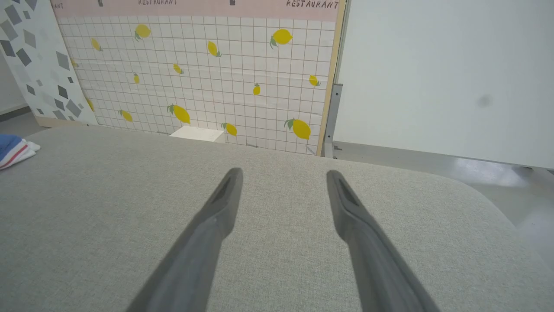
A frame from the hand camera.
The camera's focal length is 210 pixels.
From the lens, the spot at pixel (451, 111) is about 36.8 inches away.
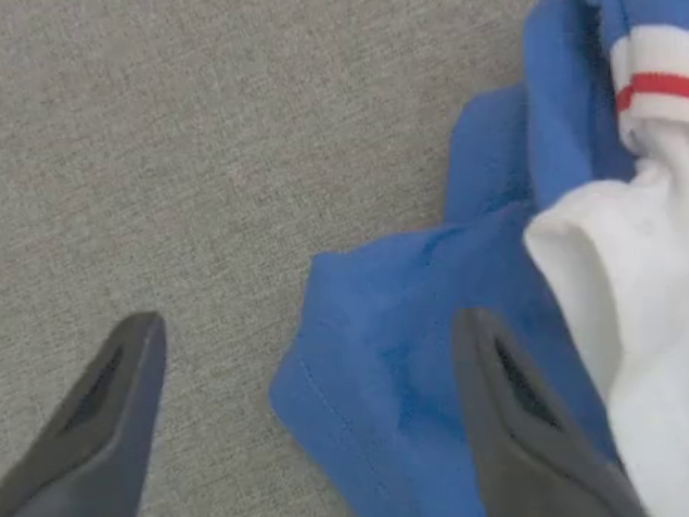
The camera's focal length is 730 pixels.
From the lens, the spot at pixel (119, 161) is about 8.4 inches away.
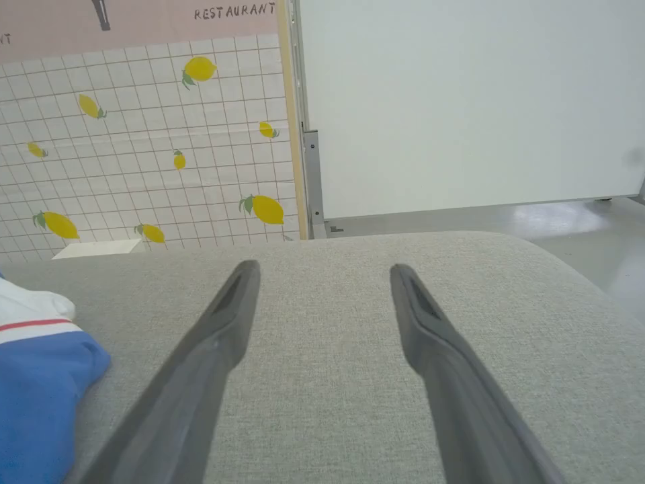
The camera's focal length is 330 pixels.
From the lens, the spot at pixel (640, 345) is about 9.2 inches away.
